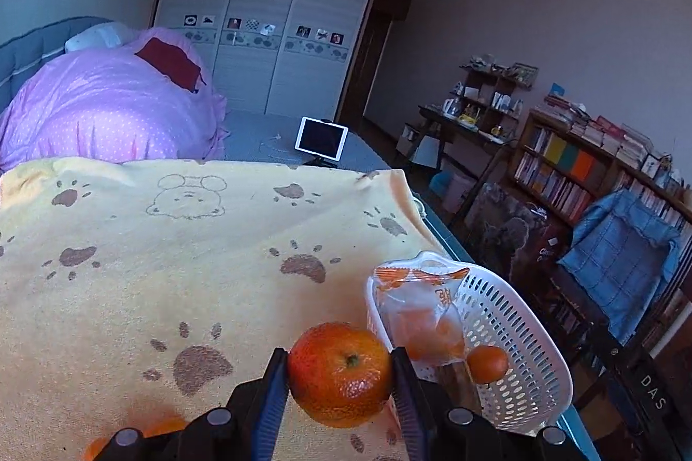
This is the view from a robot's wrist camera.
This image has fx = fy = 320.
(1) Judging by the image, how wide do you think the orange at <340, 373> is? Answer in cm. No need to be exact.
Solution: Around 4 centimetres, I'd say.
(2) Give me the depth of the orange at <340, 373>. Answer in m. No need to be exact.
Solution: 0.10 metres.
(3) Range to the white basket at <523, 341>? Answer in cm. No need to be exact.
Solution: Roughly 26 centimetres from the viewpoint.
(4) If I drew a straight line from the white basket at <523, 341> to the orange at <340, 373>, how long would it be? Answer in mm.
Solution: ~234 millimetres
